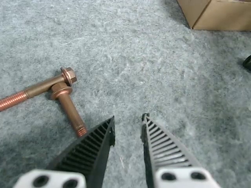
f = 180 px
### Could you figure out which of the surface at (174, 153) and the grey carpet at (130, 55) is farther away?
grey carpet at (130, 55)

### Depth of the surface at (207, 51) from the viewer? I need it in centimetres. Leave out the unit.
25

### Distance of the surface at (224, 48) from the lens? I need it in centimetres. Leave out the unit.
26

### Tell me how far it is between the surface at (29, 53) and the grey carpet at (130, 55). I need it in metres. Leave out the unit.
0.11

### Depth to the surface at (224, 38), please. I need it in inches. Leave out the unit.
11

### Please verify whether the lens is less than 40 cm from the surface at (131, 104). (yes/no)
yes

